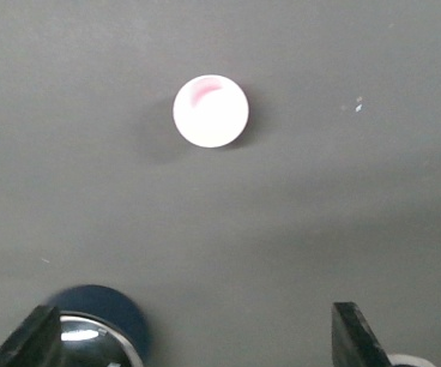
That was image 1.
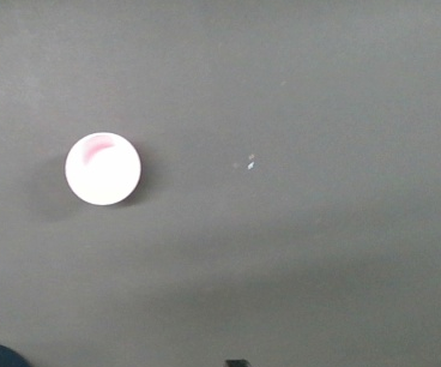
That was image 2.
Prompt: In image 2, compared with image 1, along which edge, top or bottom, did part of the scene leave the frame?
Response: Bottom.

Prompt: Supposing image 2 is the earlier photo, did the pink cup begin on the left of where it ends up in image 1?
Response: Yes.

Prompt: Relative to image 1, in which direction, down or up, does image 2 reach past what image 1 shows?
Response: Up.

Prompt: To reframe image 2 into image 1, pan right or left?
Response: Left.

